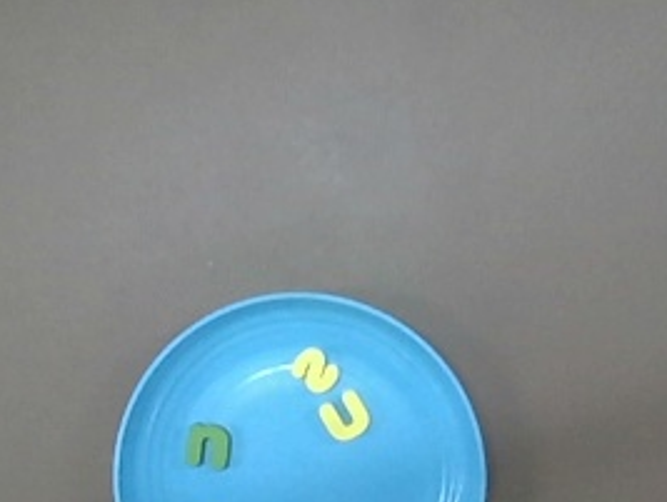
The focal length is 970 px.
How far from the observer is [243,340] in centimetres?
52.3

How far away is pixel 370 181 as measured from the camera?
1.753ft

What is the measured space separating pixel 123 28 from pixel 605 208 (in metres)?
0.282

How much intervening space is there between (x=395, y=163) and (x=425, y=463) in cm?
16.4

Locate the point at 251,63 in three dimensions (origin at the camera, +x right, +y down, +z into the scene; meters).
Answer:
(-0.045, -0.102, 0.538)

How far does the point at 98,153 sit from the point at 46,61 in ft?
0.194

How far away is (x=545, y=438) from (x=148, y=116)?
0.922 ft

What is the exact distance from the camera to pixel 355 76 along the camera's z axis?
53.7cm

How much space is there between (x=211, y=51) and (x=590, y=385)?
27.7 centimetres

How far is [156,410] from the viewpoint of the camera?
51.8 centimetres

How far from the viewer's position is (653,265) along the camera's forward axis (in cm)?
52.9

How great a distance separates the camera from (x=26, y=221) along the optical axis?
537 mm

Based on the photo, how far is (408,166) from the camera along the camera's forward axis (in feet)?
1.753

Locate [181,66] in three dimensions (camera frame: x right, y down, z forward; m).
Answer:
(-0.084, -0.101, 0.539)

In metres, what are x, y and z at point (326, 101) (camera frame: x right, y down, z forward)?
(-0.004, -0.081, 0.537)

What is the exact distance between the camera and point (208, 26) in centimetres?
54.0

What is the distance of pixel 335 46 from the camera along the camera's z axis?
538 mm

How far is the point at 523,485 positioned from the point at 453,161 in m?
0.182
